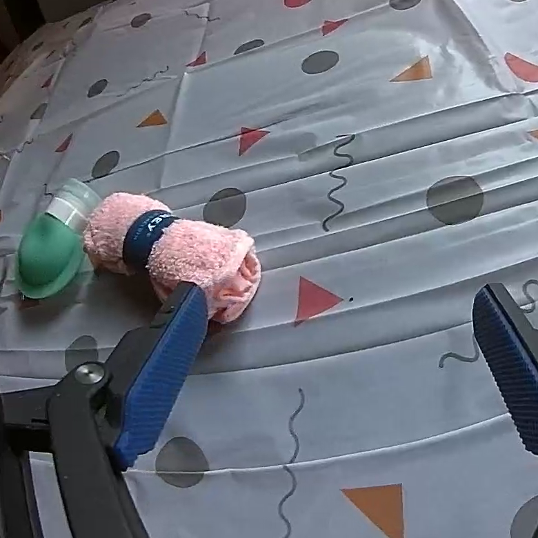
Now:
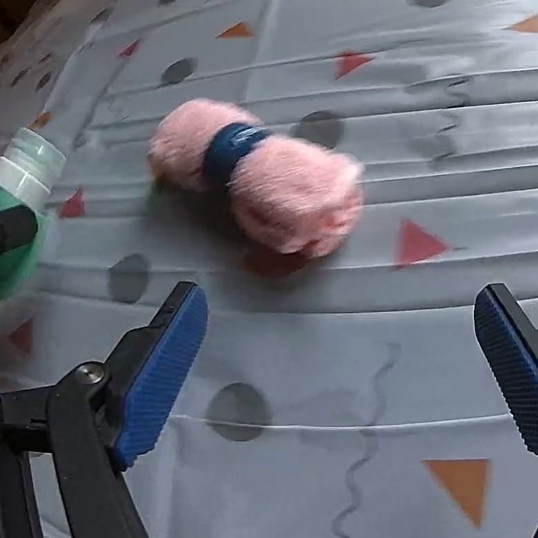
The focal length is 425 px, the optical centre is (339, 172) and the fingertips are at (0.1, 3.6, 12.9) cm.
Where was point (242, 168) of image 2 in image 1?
[156, 251]
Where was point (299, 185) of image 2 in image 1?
[200, 262]
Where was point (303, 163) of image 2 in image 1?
[203, 242]
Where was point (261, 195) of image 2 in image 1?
[172, 274]
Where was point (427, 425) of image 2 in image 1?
[340, 459]
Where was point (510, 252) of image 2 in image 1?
[399, 295]
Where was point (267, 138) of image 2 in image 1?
[173, 223]
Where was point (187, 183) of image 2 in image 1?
[117, 269]
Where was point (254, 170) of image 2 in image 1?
[165, 252]
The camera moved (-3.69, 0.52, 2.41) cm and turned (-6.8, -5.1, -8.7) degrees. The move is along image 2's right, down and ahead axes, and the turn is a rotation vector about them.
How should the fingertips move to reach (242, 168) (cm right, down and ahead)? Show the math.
Match in image 1: (156, 251)
Lens distortion: too large to triangulate
Depth ≈ 19.1 cm
Right of the camera = (x - centre x) * depth / focal length = (242 - 339) * 19.1 / 425 = -4.4 cm
Down from the camera = (y - centre y) * depth / focal length = (168 - 172) * 19.1 / 425 = -0.2 cm
From the fingertips = (right, down, depth) - fingertips = (-4.4, -0.2, 19.1) - (0.1, 3.6, 12.9) = (-4.5, -3.8, 6.2) cm
Between the fingers? no
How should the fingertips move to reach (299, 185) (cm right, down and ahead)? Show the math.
Match in image 1: (200, 262)
Lens distortion: too large to triangulate
Depth ≈ 18.0 cm
Right of the camera = (x - centre x) * depth / focal length = (299 - 339) * 18.0 / 425 = -1.7 cm
Down from the camera = (y - centre y) * depth / focal length = (185 - 172) * 18.0 / 425 = 0.6 cm
From the fingertips = (right, down, depth) - fingertips = (-1.7, 0.6, 18.0) - (0.1, 3.6, 12.9) = (-1.8, -3.0, 5.1) cm
Between the fingers? no
